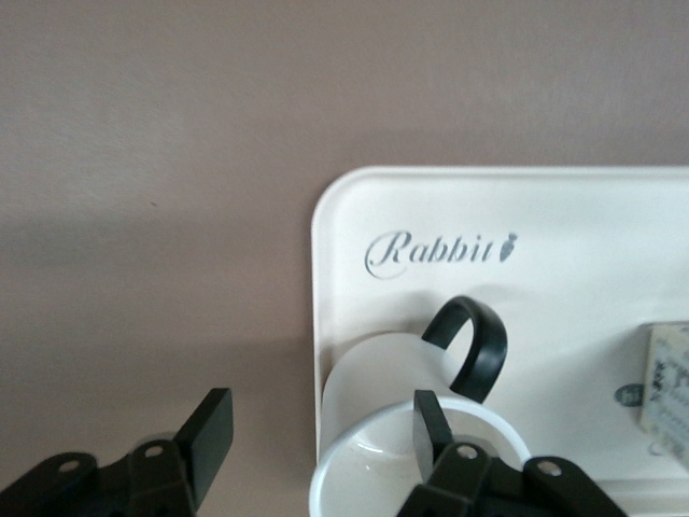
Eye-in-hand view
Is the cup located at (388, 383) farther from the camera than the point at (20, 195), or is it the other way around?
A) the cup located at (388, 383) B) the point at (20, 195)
B
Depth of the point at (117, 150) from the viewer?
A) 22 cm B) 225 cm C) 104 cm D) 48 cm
A
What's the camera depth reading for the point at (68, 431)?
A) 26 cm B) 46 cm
A
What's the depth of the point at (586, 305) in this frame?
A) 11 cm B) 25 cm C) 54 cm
B
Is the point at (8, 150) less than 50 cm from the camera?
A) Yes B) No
A
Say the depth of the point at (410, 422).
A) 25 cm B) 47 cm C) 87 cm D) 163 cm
A
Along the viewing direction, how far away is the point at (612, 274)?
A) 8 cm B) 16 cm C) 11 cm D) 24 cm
D
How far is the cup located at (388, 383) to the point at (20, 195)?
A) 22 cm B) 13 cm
A
